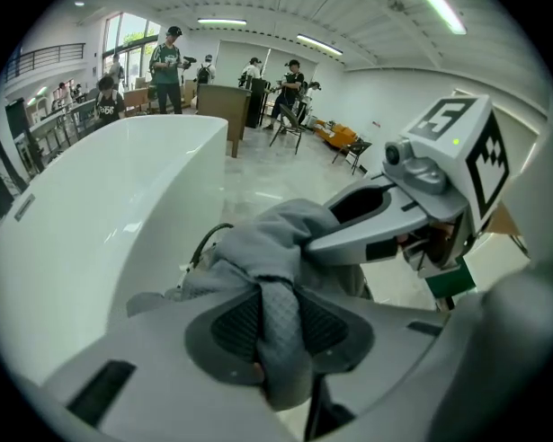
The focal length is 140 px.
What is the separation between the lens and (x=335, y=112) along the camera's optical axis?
11.667 feet

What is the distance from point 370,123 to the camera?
242.2cm

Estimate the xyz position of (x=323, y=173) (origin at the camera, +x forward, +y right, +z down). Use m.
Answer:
(1.882, 0.696, -0.703)

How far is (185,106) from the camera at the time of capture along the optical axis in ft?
9.880

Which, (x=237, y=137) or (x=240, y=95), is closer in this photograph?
(x=240, y=95)

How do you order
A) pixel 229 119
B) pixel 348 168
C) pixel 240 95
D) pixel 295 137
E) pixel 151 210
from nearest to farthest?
pixel 151 210, pixel 240 95, pixel 229 119, pixel 348 168, pixel 295 137

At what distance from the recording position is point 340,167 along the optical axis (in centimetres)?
235.9

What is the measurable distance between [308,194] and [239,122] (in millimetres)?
1051

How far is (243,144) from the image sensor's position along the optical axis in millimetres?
1818

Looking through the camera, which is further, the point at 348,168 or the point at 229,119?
the point at 348,168

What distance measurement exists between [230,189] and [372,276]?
144.1 centimetres

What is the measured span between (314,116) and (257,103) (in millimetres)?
3031

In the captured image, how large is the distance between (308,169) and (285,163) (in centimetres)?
35.8

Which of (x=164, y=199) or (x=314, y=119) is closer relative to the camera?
(x=164, y=199)

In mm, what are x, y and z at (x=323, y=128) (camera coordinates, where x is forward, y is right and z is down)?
(3414, 1389, -2739)

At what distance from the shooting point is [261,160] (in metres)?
1.603

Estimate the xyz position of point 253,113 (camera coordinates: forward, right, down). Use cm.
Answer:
(242.3, -50.7, -232.0)

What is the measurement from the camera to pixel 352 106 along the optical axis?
287.4cm

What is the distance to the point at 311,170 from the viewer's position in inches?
72.37

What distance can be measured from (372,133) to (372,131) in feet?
0.169

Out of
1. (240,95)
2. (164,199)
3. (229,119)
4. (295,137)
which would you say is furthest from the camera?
(295,137)

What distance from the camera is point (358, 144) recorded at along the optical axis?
1932 millimetres

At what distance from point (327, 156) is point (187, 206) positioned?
2926 millimetres
